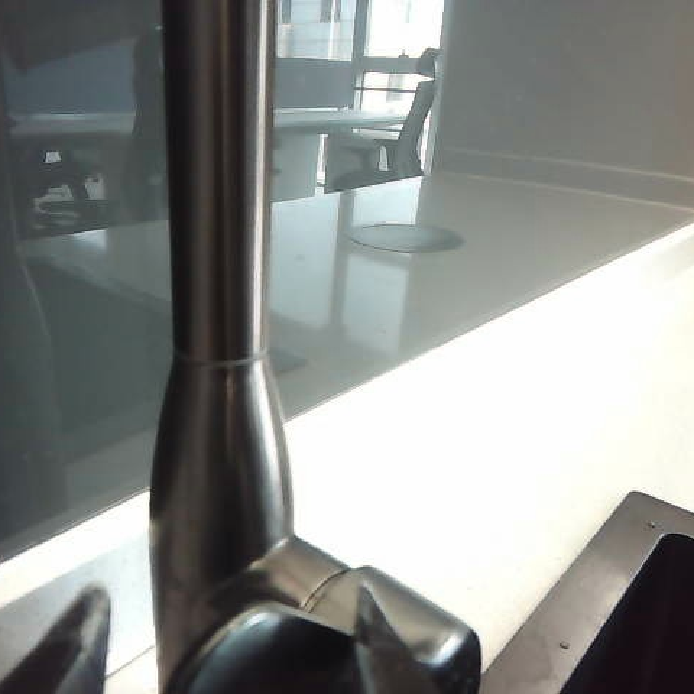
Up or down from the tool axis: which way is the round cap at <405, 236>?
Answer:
down
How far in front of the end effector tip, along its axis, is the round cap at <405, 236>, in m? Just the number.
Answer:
0.275
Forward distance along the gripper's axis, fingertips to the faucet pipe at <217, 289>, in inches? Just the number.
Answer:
3.1
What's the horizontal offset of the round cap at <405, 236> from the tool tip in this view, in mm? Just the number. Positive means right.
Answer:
+67
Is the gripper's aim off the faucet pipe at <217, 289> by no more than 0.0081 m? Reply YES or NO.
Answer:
NO
